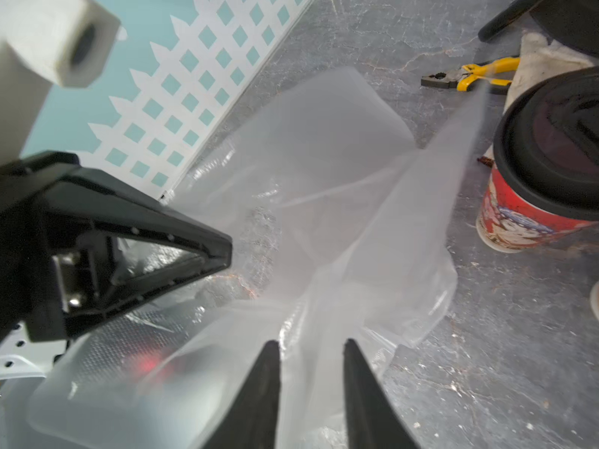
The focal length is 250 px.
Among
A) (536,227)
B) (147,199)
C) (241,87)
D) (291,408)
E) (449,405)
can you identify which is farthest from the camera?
(241,87)

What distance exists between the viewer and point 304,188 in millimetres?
413

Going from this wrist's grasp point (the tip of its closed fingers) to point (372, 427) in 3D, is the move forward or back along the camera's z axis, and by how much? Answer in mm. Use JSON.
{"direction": "back", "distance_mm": 36}

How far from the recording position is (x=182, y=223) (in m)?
0.134

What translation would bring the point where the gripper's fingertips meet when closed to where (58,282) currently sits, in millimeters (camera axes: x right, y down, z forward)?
(-108, -25, 17)

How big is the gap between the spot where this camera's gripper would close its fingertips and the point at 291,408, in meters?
0.279

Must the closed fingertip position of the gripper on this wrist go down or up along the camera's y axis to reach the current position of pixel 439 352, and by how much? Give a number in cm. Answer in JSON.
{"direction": "down", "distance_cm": 8.6}

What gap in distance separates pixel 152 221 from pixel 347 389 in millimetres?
110

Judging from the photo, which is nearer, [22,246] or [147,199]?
[22,246]

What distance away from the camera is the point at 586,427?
21.8cm

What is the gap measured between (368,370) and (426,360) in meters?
0.260

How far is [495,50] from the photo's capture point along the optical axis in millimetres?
346

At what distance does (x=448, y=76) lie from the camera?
13.87 inches

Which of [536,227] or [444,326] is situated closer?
[536,227]

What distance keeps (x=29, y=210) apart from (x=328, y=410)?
0.330 meters

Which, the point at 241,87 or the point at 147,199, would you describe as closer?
the point at 147,199

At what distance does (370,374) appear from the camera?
0.249 feet

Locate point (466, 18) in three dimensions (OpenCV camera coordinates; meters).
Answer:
(0.267, -0.307, 0.380)

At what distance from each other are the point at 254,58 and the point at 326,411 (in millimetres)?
685

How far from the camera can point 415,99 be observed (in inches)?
14.89

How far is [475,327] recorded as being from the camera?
271 millimetres

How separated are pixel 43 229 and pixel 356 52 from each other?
0.506 meters

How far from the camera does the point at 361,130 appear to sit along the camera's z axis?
0.404 meters

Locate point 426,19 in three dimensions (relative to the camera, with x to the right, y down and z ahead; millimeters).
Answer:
(219, -327, 410)

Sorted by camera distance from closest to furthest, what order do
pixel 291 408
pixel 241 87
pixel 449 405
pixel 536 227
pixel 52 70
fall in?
1. pixel 52 70
2. pixel 536 227
3. pixel 449 405
4. pixel 291 408
5. pixel 241 87

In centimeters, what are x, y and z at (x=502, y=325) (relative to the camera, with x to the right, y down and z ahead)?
(21.8, 10.1, 26.1)
